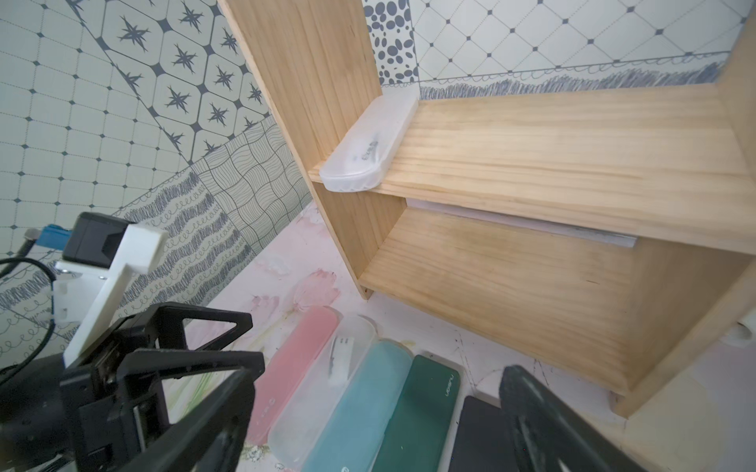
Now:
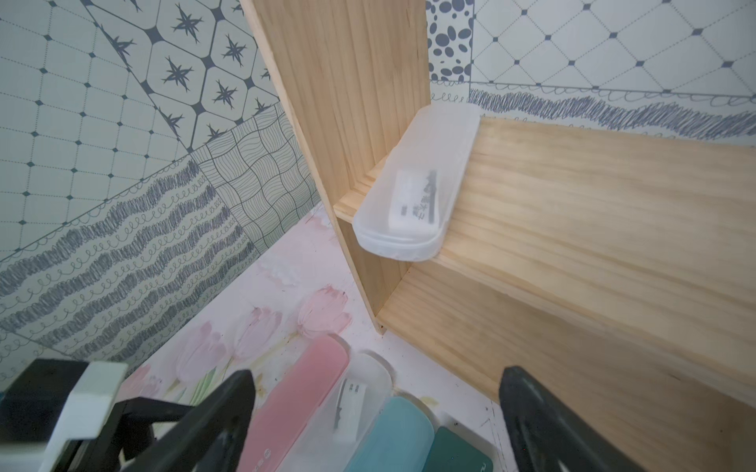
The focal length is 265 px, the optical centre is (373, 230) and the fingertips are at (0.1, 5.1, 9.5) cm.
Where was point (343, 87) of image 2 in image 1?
[306, 81]
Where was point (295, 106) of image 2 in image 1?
[272, 93]
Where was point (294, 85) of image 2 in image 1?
[269, 77]
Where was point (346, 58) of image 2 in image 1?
[306, 60]
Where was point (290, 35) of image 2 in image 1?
[263, 45]
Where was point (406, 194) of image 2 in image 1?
[357, 149]
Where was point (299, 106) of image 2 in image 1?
[274, 93]
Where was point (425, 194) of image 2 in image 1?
[370, 146]
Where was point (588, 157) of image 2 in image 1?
[489, 112]
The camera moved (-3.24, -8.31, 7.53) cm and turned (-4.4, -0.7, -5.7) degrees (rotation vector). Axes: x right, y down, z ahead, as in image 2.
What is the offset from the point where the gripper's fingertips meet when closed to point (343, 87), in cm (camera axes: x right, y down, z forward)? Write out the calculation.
In image 1: (306, 81)
Lens distortion: small, but non-square pixels can throw off triangulation
Estimated depth ≈ 23.0 cm
Right of the camera ≈ -2.6 cm
Down from the camera ≈ -11.6 cm
From the fingertips = (right, down, depth) − fingertips = (-2.6, -11.6, 23.0) − (0.1, 5.1, 9.5) = (-2.7, -16.7, 13.5) cm
Would closing now pinch that exact spot? no
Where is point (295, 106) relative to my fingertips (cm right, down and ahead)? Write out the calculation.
In image 1: (272, 93)
Lens distortion: small, but non-square pixels can throw off triangulation
Estimated depth ≈ 20.1 cm
Right of the camera ≈ -5.9 cm
Down from the camera ≈ -8.8 cm
From the fingertips = (right, down, depth) − fingertips = (-5.9, -8.8, 20.1) − (0.1, 5.1, 9.5) = (-6.0, -13.9, 10.6) cm
Would closing now pinch that exact spot? no
